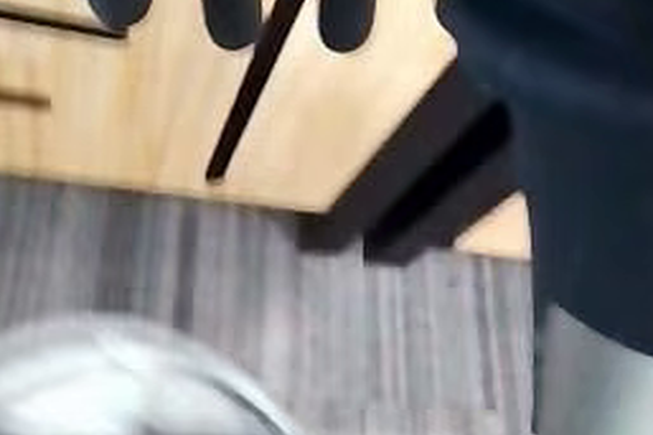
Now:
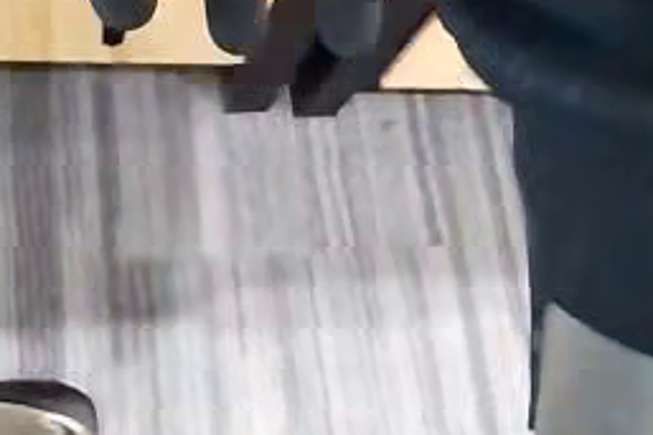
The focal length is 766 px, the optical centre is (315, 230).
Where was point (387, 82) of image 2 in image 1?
[460, 246]
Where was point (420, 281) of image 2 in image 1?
out of view
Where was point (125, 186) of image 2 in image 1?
[199, 314]
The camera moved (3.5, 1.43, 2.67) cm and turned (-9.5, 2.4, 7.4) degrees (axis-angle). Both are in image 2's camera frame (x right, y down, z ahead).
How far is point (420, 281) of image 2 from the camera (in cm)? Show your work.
In image 1: out of view, so can't triangulate
Estimated depth ≈ 73.9 cm
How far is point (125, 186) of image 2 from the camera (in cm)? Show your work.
In image 1: (199, 314)
Lens distortion: small
Corrected for the turn = (199, 314) rotated by (9.5, -2.4, -7.4) degrees = (170, 203)
Parallax in x = 170 − 125 = 45 px
Pixels from centre = 170 − 315 = -145 px
Depth = (focal length × move right − pixels from centre × move ahead) ÷ parallax = (766 × 3.5 − (-145) × 2.67) ÷ 45 = (2681 − (-387.15)) ÷ 45 = 3068.15 ÷ 45 = 68.2 cm
